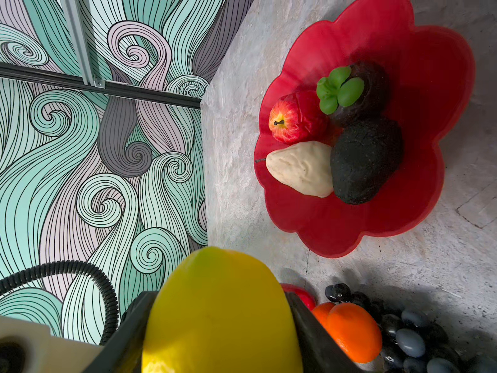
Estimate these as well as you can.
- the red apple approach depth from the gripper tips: 0.208 m.
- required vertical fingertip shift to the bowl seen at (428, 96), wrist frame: Up: 0.070 m.
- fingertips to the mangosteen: 0.211 m.
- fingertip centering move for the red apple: Right: 0.092 m; up: 0.035 m.
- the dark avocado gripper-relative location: Right: 0.133 m; up: 0.018 m; forward: 0.115 m.
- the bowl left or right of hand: Right.
